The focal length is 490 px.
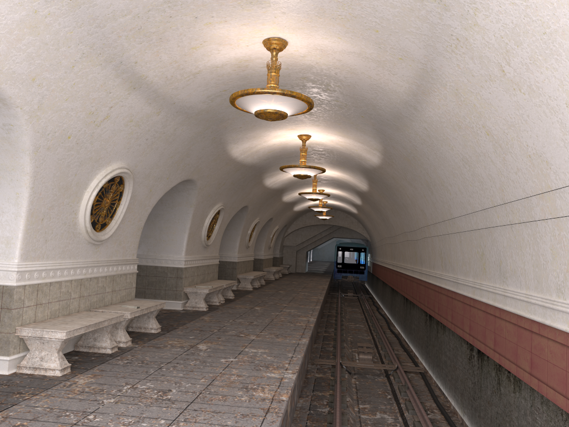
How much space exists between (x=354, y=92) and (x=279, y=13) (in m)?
2.26

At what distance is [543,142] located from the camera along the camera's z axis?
409 centimetres

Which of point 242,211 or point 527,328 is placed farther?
point 242,211

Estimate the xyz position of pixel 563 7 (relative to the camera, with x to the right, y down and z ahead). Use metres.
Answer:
(1.67, -1.23, 2.94)

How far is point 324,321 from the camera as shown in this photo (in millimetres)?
17941

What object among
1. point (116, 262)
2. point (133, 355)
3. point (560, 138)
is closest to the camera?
point (560, 138)

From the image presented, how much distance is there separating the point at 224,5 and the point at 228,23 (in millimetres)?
379

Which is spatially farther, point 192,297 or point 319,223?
point 319,223

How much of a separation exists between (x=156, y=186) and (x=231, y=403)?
4.86 metres

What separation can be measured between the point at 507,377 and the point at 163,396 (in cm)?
405

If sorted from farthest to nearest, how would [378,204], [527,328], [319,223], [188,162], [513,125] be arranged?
[319,223] > [378,204] > [188,162] > [527,328] > [513,125]

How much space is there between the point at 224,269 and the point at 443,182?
11.1 meters

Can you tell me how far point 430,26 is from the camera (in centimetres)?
433

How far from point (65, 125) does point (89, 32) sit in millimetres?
1281

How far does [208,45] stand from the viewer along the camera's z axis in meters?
5.80

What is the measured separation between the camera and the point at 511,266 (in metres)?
5.64

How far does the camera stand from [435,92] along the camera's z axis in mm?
5437

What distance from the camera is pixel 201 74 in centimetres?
650

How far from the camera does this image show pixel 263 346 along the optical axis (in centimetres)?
776

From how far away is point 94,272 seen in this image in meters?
7.31

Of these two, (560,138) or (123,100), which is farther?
(123,100)

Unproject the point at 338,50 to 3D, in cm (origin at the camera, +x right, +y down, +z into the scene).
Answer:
(64, -193, 586)

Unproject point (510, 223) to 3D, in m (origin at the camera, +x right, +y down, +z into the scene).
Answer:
(2.51, 0.11, 5.47)
